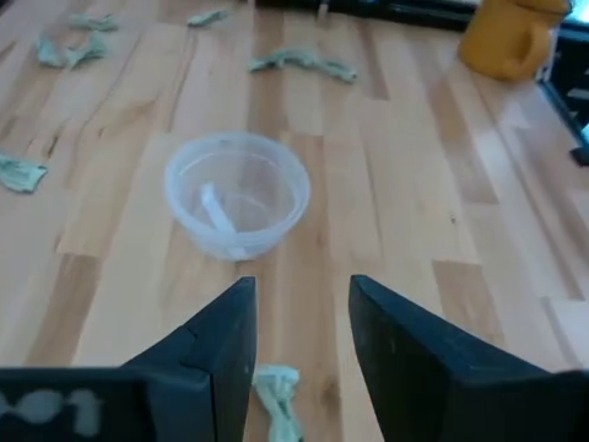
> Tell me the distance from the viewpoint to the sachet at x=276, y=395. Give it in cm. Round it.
25
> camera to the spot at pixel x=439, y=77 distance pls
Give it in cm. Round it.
54
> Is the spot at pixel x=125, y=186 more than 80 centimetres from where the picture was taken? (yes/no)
No.
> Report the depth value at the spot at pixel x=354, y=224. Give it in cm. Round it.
36
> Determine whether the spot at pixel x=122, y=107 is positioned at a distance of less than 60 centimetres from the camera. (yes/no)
Yes.
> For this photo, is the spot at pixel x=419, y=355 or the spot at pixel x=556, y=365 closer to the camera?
spot at pixel x=419, y=355
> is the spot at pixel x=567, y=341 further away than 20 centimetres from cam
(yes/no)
Yes.
